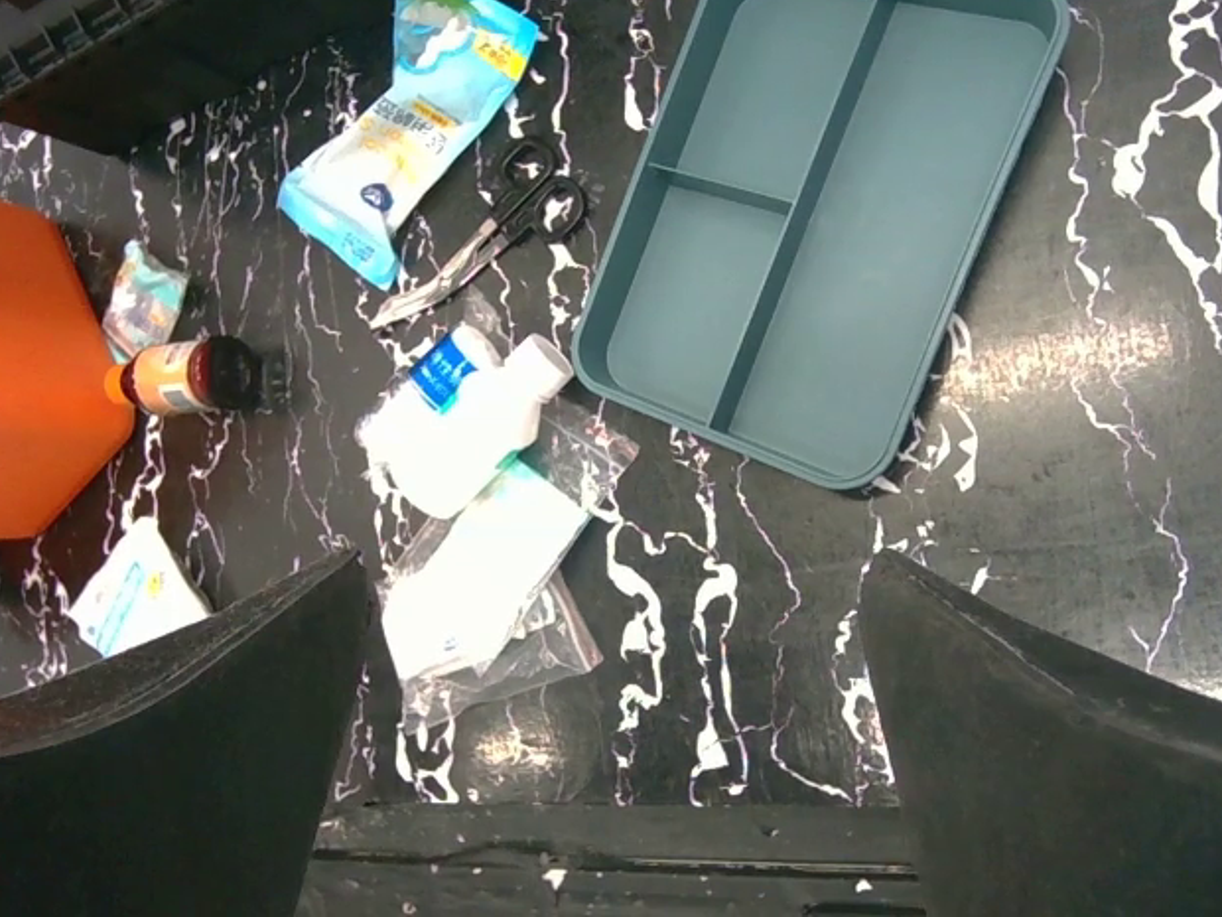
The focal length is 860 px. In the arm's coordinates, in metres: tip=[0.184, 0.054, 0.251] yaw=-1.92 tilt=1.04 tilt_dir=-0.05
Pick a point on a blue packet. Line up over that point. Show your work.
Blue packet: pixel (351, 192)
Spot straight below the gripper: (865, 541)
Error right in the picture ~ -0.266 m
Error up in the picture ~ 0.192 m
Picture right, in the arm's axes = (cos(yaw), sin(yaw)) = (cos(-1.92), sin(-1.92)) = (-0.342, -0.940)
Picture up, in the arm's axes = (-sin(yaw), cos(yaw)) = (0.940, -0.342)
Move = error right * picture right + error up * picture up = -0.266 * (-0.342, -0.940) + 0.192 * (0.940, -0.342) = (0.271, 0.184) m
Target = tip + move = (0.184, 0.054) + (0.271, 0.184) = (0.455, 0.238) m
Distance to move = sqrt(0.271**2 + 0.184**2) = 0.328 m
Already lined up (within 0.02 m)? 0.328 >= 0.02, so no
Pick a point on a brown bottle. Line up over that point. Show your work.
Brown bottle: pixel (188, 375)
Spot straight below the gripper: (865, 541)
Error right in the picture ~ -0.372 m
Error up in the picture ~ 0.096 m
Picture right, in the arm's axes = (cos(yaw), sin(yaw)) = (cos(-1.92), sin(-1.92)) = (-0.342, -0.940)
Picture up, in the arm's axes = (-sin(yaw), cos(yaw)) = (0.940, -0.342)
Move = error right * picture right + error up * picture up = -0.372 * (-0.342, -0.940) + 0.096 * (0.940, -0.342) = (0.217, 0.317) m
Target = tip + move = (0.184, 0.054) + (0.217, 0.317) = (0.401, 0.371) m
Distance to move = sqrt(0.217**2 + 0.317**2) = 0.384 m
Already lined up (within 0.02 m)? 0.384 >= 0.02, so no
